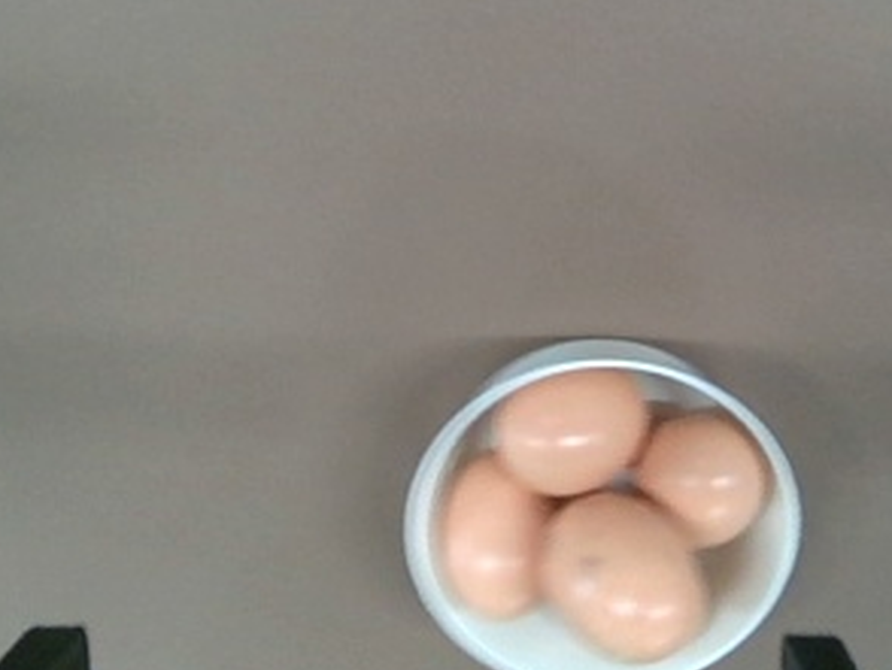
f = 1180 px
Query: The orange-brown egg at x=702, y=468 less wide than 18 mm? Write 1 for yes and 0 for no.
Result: 0
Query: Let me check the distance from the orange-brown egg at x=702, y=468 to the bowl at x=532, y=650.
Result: 83 mm
